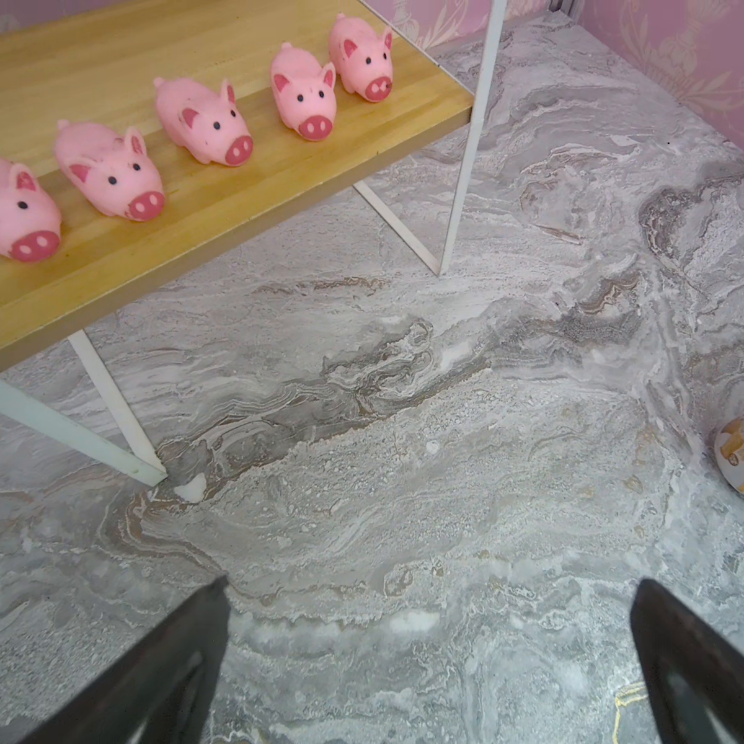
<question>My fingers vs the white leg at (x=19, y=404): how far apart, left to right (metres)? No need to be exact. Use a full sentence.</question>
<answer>For the fingers to line up with the white leg at (x=19, y=404), the hand should shift 0.18 m to the left.</answer>
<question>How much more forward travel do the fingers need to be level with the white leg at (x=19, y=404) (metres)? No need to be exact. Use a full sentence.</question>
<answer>Moving straight along its axis, the tool tip reaches the level of the white leg at (x=19, y=404) after 0.09 m.</answer>
